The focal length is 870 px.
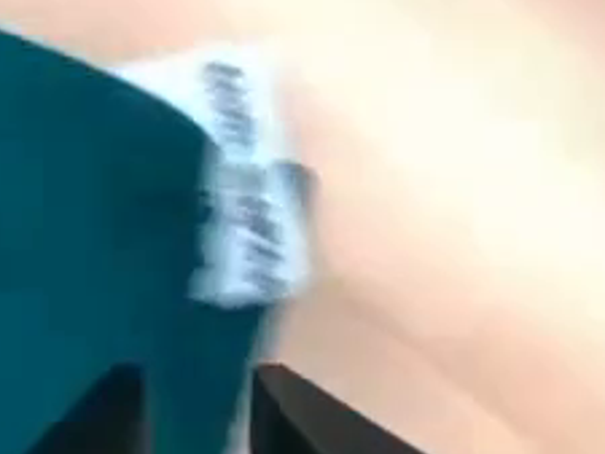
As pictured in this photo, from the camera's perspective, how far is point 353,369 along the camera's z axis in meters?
0.185

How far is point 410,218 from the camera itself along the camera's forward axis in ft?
0.611

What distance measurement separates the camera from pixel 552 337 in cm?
19.4

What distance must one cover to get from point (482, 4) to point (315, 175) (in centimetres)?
4.8

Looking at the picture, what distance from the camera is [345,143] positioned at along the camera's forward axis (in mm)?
183

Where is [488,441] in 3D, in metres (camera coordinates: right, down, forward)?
(0.037, 0.045, 0.192)

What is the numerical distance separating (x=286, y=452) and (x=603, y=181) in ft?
0.405

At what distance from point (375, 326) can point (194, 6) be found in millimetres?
74

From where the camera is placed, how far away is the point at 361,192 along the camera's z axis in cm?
18.4

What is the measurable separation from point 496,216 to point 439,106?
0.083 feet

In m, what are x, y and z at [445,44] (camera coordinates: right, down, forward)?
(0.027, -0.037, 0.186)

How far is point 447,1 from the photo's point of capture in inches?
7.33

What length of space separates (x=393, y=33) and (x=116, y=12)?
0.183 ft

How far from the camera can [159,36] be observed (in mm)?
174

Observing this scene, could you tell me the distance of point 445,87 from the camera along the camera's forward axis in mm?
187

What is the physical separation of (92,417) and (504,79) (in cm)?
13.0

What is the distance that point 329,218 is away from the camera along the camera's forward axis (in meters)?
0.183

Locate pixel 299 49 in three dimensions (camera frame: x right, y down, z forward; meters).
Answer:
(-0.001, -0.036, 0.180)
